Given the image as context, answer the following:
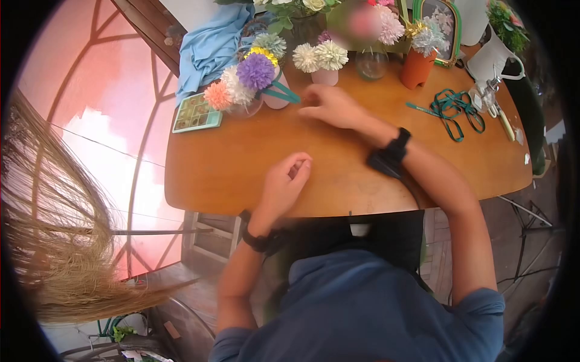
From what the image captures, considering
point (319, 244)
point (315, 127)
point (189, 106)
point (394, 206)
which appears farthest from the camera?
point (319, 244)

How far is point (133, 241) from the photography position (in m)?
0.79

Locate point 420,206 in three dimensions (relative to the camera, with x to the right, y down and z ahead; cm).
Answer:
(26.7, 4.8, 29.7)

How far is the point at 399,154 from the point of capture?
261 millimetres

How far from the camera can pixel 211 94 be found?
329 millimetres

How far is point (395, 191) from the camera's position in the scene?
321mm

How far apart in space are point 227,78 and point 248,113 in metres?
0.10

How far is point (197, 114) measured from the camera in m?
0.46

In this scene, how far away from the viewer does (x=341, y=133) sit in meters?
0.37

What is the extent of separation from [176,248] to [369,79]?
65.21 inches

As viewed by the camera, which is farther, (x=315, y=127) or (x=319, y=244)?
(x=319, y=244)

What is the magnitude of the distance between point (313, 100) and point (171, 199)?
46.1 cm

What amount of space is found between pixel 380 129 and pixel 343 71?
239 millimetres

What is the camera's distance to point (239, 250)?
1.140ft

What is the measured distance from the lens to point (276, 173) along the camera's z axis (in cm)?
32.0

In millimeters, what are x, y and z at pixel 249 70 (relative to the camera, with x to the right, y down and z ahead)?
(-59, -182, 259)

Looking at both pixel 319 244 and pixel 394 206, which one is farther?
pixel 319 244

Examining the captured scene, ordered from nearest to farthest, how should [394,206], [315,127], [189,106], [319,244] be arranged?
[394,206] → [315,127] → [189,106] → [319,244]

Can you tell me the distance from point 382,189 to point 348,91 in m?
0.23

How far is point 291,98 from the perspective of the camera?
0.31 meters

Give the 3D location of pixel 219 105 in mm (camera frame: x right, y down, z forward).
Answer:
(-137, -157, 341)

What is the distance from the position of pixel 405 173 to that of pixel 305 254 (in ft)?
1.48
